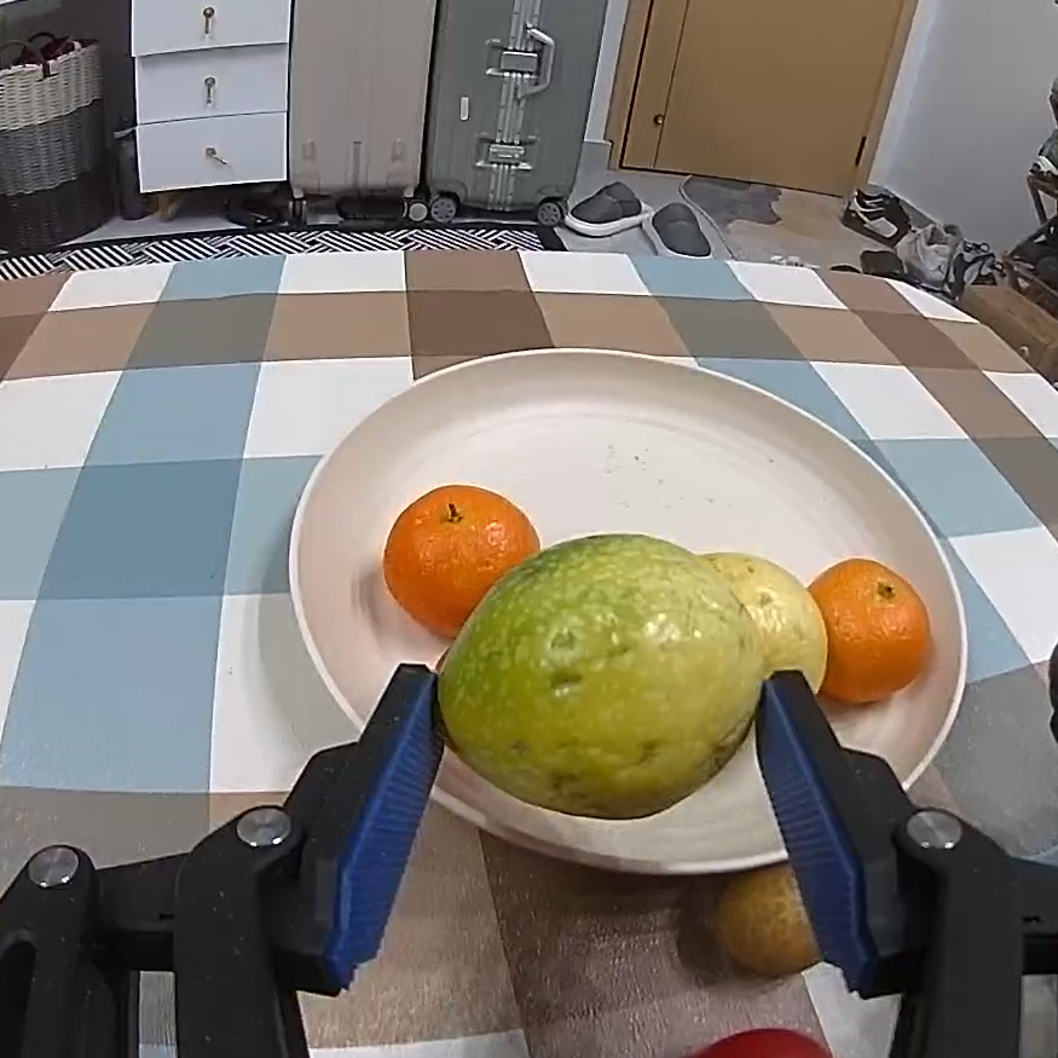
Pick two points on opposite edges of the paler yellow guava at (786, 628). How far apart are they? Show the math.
Physical span ≈ 3.7 cm
Opposite edges: (745, 553), (819, 689)
Apparent span = √((819 − 745)² + (689 − 553)²) = 155 px
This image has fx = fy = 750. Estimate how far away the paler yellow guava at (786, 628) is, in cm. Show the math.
Distance from the camera = focal length × physical span / apparent span = 750 × 3.7 / 155 = 17.9 cm
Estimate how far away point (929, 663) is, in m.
0.20
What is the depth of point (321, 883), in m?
0.07
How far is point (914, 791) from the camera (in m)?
0.19
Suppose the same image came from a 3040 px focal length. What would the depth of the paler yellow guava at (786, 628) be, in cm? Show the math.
Distance from the camera = focal length × physical span / apparent span = 3040 × 3.7 / 155 = 72.6 cm
